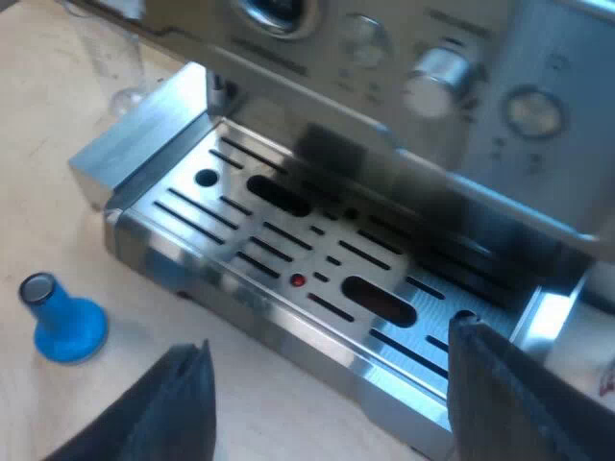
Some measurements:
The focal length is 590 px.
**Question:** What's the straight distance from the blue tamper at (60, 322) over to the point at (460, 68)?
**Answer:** 32.8 centimetres.

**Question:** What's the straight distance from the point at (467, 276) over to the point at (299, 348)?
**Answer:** 12.5 centimetres.

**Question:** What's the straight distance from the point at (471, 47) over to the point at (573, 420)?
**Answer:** 13.1 centimetres.

